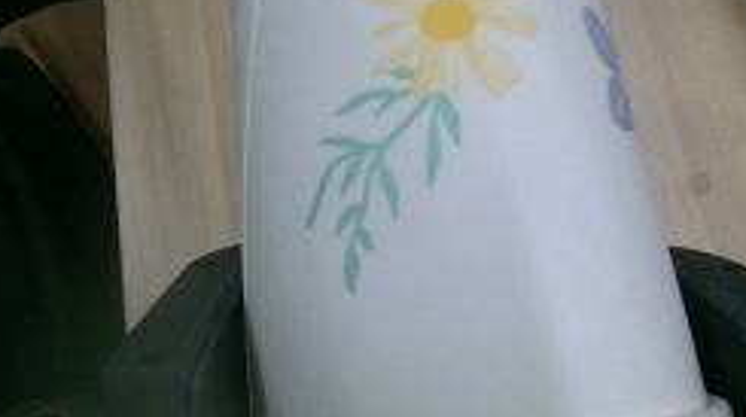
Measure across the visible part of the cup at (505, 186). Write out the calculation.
Physical size ≈ 4.1 cm
Edges: (244, 192), (649, 183)
Size in pixels = √((649 − 244)² + (192 − 183)²) = 405 px
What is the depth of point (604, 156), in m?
0.063
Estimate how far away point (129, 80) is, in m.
0.186
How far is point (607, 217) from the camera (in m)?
0.061
